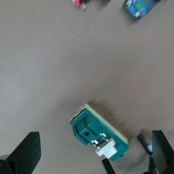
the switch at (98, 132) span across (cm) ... 5.1
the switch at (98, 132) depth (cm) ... 33.7
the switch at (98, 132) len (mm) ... 123
